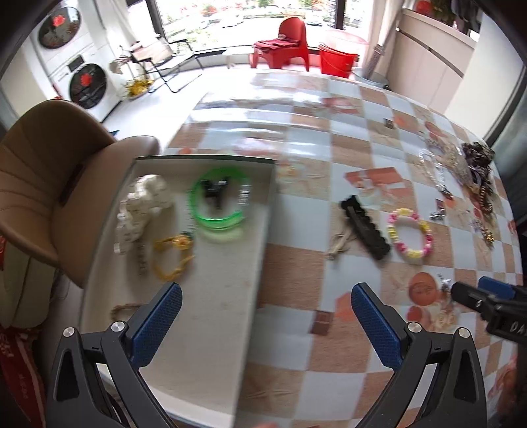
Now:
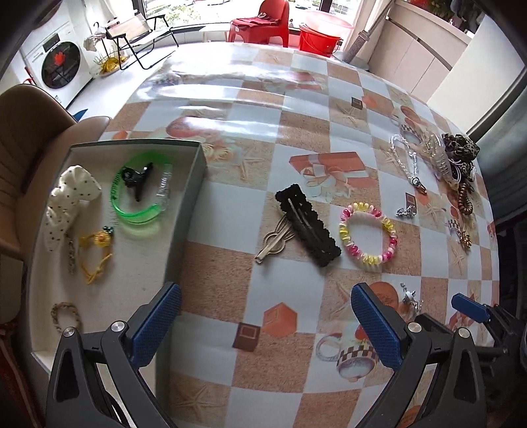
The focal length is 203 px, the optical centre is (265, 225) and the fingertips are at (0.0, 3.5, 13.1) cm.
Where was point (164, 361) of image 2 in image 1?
[247, 350]
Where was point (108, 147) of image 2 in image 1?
[178, 160]
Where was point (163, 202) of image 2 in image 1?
[244, 210]
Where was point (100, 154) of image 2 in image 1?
[168, 168]
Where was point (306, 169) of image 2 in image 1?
[358, 183]
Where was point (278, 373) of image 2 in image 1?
[347, 354]
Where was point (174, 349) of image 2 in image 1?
[254, 340]
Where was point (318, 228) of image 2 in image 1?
[372, 229]
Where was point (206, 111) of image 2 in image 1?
[266, 133]
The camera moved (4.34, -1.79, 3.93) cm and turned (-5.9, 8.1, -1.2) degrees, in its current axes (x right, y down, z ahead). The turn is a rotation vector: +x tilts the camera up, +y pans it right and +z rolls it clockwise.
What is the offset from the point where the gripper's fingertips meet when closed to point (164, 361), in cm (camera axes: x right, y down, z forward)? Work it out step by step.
Same point in image 1: (247, 350)
Lens distortion: too large to triangulate
Depth by eye ≈ 12.6 cm
Right of the camera ≈ -8.5 cm
Down from the camera ≈ 11.4 cm
From the fingertips = (right, down, depth) − fingertips = (-8.5, 11.4, 12.6) − (0.0, 3.5, 13.1) = (-8.5, 7.9, -0.5) cm
Between the fingers? no
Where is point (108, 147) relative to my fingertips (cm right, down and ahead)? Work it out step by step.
Same point in image 1: (178, 160)
Lens distortion: too large to triangulate
Depth by eye ≈ 17.1 cm
Right of the camera ≈ -18.4 cm
Down from the camera ≈ -9.1 cm
From the fingertips = (right, down, depth) − fingertips = (-18.4, -9.1, 17.1) − (0.0, 3.5, 13.1) = (-18.4, -12.6, 4.0) cm
Between the fingers? no
